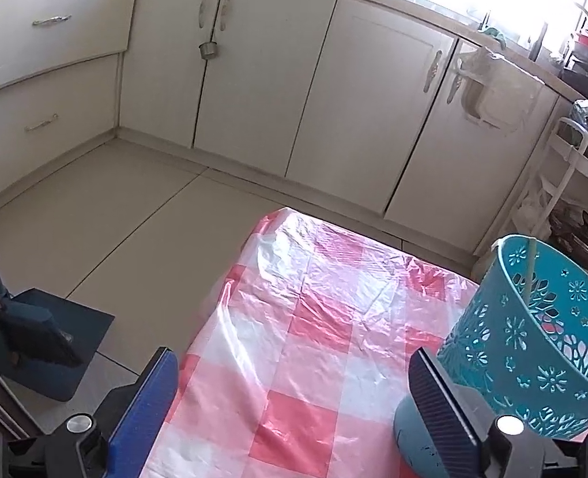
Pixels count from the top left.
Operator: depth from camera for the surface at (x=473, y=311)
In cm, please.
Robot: It's about 18.1 centimeters away.
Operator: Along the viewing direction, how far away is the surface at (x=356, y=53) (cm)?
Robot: The depth is 94.6 centimeters.
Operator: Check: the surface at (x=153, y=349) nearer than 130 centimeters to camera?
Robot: yes
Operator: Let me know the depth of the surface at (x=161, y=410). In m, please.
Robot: Depth: 0.092 meters.
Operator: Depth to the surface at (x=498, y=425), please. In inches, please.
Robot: The surface at (x=498, y=425) sits about 2.6 inches away.
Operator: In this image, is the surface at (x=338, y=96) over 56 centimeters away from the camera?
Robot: yes
